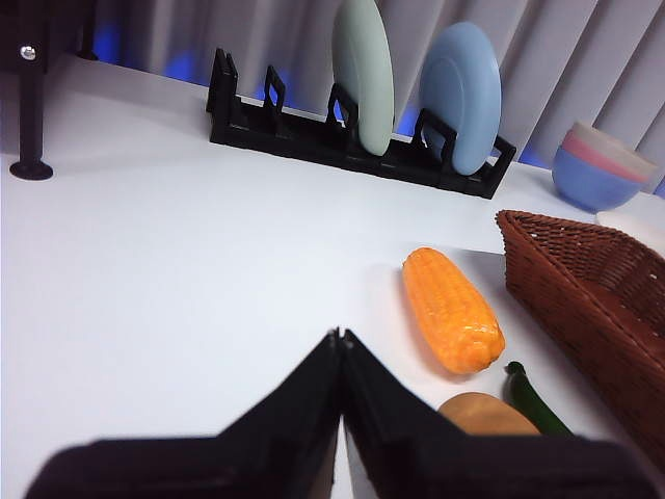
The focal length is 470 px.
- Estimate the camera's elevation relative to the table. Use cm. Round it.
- It's 20 cm up.
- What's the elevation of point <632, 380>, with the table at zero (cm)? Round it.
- It's 4 cm up.
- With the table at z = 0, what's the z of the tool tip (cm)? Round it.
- The drop is 11 cm.
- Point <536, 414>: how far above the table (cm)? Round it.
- Its height is 2 cm.
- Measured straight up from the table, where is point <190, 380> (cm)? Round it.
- It's 0 cm up.
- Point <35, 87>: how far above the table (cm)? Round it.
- It's 7 cm up.
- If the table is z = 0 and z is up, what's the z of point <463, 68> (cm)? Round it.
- It's 15 cm up.
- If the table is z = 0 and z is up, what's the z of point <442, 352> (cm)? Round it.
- It's 2 cm up.
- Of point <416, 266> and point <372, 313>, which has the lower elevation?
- Point <372, 313> is lower.
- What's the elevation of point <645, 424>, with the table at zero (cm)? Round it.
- Its height is 2 cm.
